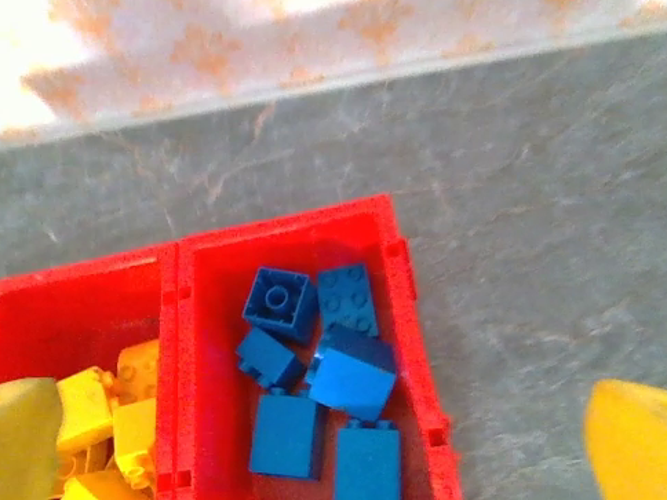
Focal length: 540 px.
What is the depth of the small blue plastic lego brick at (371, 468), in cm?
26.2
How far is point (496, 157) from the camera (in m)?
0.377
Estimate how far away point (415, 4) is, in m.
0.413
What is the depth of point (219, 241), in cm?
29.6
